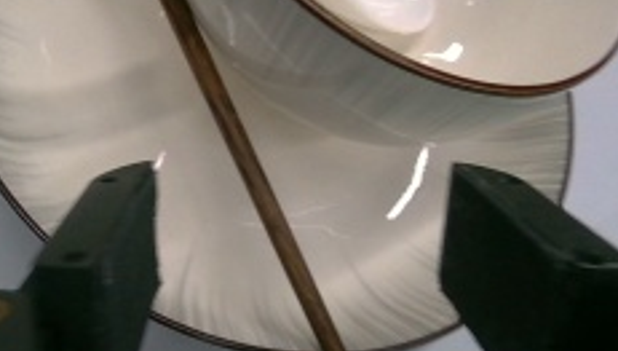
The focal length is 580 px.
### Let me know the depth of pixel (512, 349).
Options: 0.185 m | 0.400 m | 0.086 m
0.086 m

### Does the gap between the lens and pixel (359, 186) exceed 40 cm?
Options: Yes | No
No

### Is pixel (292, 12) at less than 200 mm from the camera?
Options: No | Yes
Yes

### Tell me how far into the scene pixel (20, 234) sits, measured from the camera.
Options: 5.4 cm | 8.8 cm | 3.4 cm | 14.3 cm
14.3 cm

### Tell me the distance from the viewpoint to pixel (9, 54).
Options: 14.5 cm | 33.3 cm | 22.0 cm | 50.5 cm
14.5 cm

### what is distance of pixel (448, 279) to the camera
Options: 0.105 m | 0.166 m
0.105 m

